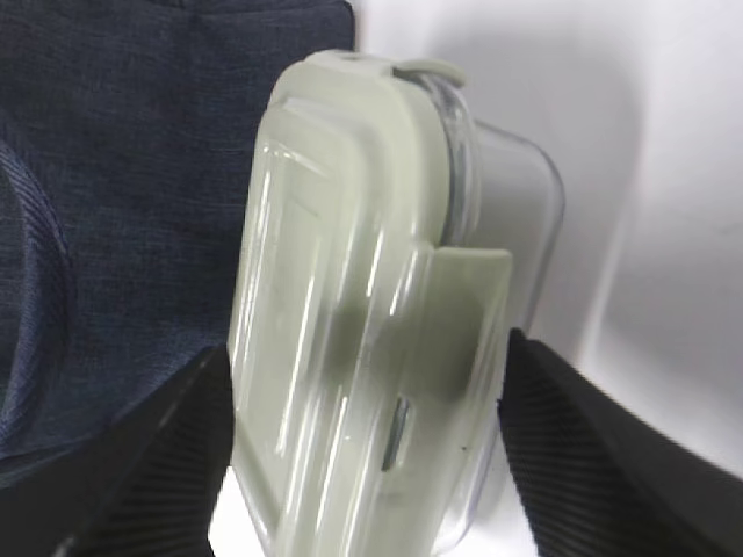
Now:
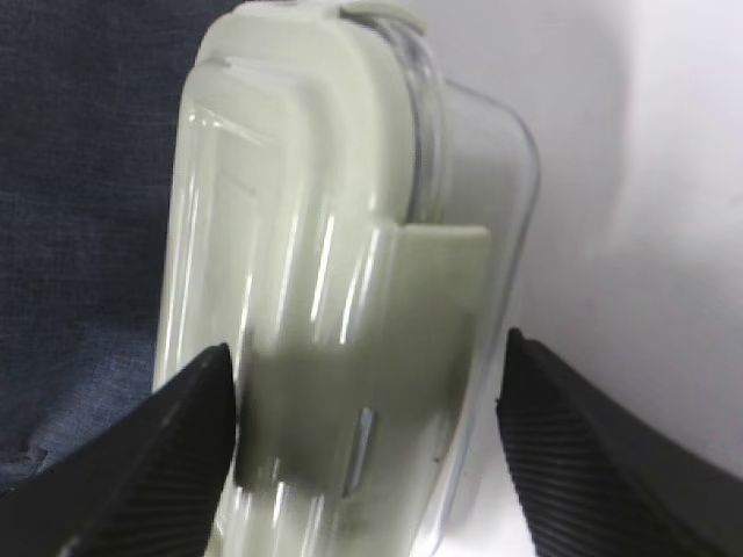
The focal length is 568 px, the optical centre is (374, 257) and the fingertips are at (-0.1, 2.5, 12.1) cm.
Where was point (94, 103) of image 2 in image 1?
[180, 132]
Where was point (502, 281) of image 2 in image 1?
[528, 296]
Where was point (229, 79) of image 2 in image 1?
[299, 119]
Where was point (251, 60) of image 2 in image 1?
[318, 105]
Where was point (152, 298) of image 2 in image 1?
[224, 302]
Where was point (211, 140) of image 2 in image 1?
[282, 169]
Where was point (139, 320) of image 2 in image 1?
[211, 321]
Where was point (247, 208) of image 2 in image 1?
[311, 228]
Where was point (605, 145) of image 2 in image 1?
[615, 181]
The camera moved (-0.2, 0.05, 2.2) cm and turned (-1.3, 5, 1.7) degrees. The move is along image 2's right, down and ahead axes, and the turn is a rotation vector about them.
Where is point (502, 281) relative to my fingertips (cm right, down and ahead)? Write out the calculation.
In image 1: (528, 296)
Lens distortion: small
Without the rotation = (528, 296) rotated by (1.3, -5, -1.7) degrees = (477, 279)
Disparity in x = 477 - 502 = -25 px
Pixels from centre = 477 - 374 = 103 px
Depth = (focal length * move right - pixels from centre * move ahead) / disparity = (568 * (-0.2) - 103 * 2.2) / (-25) = (-113.6 - 226.6) / (-25) = -340.2 / (-25) = 13.6 cm
Right of the camera = (x - centre x) * depth / focal length = (502 - 374) * 13.6 / 568 = 3.1 cm
Down from the camera = (y - centre y) * depth / focal length = (281 - 257) * 13.6 / 568 = 0.6 cm
Offset = (right, down, depth) - fingertips = (3.1, 0.6, 13.6) - (-0.1, 2.5, 12.1) = (3.2, -1.9, 1.5) cm
Between the fingers? no
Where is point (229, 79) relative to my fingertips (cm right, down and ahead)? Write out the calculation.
In image 1: (299, 119)
Lens distortion: small
Without the rotation = (299, 119) rotated by (1.3, -5, -1.7) degrees = (243, 106)
Disparity in y = 106 - 79 = 27 px
Pixels from centre = 106 - 257 = -151 px
Depth = (focal length * move down - pixels from centre * move ahead) / disparity = (568 * 0.05 - (-151) * 2.2) / 27 = (28.4 - (-332.2)) / 27 = 360.6 / 27 = 13.4 cm
Right of the camera = (x - centre x) * depth / focal length = (229 - 374) * 13.4 / 568 = -3.4 cm
Down from the camera = (y - centre y) * depth / focal length = (79 - 257) * 13.4 / 568 = -4.2 cm
Offset = (right, down, depth) - fingertips = (-3.4, -4.2, 13.4) - (-0.1, 2.5, 12.1) = (-3.3, -6.7, 1.3) cm
Between the fingers? no
